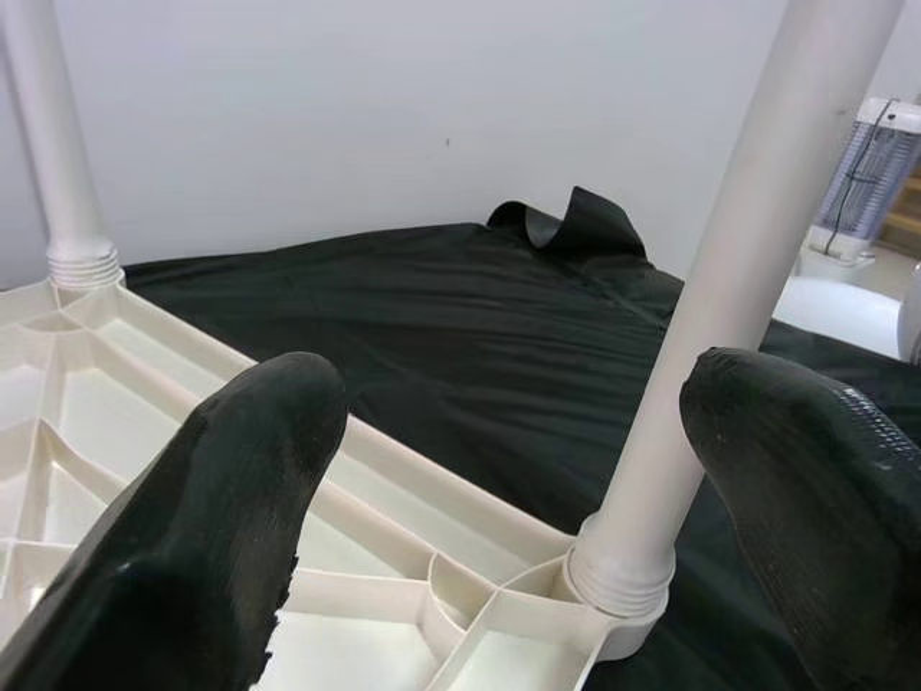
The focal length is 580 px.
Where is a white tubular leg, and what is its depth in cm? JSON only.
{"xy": [829, 42], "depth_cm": 17.7}
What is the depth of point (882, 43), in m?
0.178
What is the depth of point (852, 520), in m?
0.063
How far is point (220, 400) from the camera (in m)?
0.076
